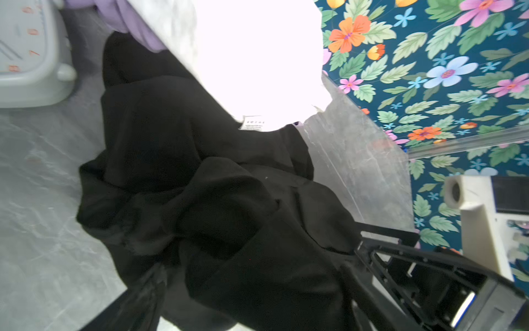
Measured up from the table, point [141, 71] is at 2.7 cm.
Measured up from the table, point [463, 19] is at 22.4 cm.
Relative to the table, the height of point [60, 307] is 0.0 cm.
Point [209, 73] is 7.9 cm above the table.
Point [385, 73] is 8.5 cm above the table.
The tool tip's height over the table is 14.6 cm.
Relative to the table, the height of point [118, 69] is 1.6 cm.
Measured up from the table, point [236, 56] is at 9.0 cm.
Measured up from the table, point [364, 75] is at 4.9 cm.
